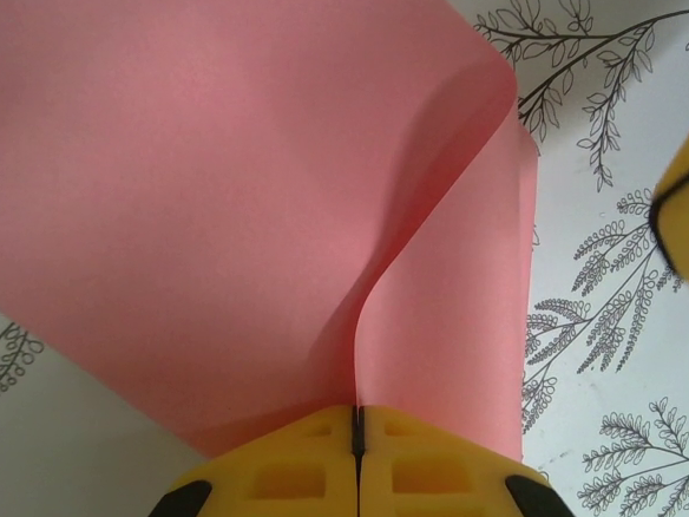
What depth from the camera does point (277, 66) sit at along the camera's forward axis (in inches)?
3.29

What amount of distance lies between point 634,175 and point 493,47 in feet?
0.17

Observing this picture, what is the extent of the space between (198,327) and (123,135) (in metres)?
0.04

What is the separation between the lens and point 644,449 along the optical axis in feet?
0.42

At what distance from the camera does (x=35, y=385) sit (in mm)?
76

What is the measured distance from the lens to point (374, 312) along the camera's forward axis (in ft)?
0.31

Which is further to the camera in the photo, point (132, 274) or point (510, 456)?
point (510, 456)

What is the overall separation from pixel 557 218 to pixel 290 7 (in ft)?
0.25

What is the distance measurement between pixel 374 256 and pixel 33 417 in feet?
0.22

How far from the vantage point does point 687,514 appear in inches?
5.42

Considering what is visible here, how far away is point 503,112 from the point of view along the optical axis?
0.328ft

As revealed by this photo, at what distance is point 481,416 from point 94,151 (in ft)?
0.31

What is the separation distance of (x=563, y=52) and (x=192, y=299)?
3.87 inches

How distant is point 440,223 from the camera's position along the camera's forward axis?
0.10 metres

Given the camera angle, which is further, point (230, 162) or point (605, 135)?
point (605, 135)

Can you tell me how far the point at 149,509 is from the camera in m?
0.08

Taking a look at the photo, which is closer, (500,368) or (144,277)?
(144,277)

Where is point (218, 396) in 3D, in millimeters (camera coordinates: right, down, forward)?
(-23, 25, 85)

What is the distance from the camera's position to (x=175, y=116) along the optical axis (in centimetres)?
7.8

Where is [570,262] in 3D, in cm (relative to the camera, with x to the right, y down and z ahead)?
(5.6, 0.1, 11.2)

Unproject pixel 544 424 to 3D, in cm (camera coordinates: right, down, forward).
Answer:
(5.0, 4.2, 11.4)
